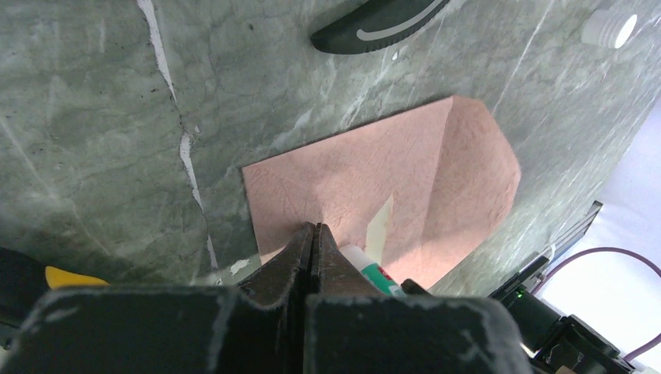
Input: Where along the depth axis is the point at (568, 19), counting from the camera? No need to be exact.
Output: about 8 in
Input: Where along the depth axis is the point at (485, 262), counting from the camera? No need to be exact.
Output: about 14 in
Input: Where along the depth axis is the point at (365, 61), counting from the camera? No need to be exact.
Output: about 5 in
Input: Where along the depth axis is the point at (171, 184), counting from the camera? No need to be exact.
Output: about 4 in
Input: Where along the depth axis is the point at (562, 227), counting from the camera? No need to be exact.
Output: about 20 in
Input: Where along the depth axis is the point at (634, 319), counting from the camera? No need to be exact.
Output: about 24 in
